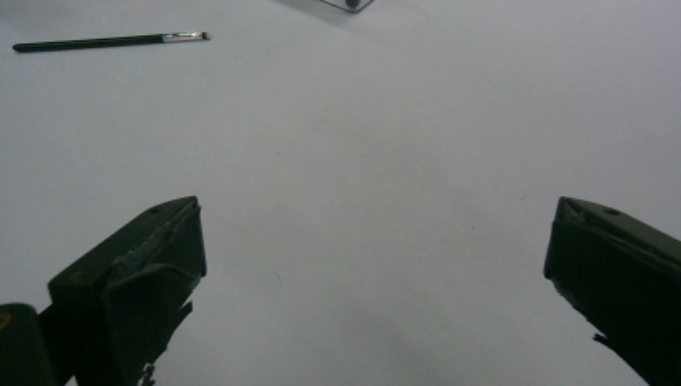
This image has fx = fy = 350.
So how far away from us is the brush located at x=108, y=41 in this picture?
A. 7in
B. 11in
B. 11in
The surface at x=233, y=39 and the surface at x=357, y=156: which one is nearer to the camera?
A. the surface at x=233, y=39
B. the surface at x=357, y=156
B. the surface at x=357, y=156
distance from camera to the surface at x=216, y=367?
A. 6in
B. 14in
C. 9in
A. 6in
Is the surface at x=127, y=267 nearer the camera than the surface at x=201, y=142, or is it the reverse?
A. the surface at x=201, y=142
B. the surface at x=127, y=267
B. the surface at x=127, y=267
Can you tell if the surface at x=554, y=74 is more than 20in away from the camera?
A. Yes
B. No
B. No
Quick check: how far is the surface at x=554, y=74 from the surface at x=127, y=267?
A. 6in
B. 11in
B. 11in
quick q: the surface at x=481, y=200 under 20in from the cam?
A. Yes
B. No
A. Yes
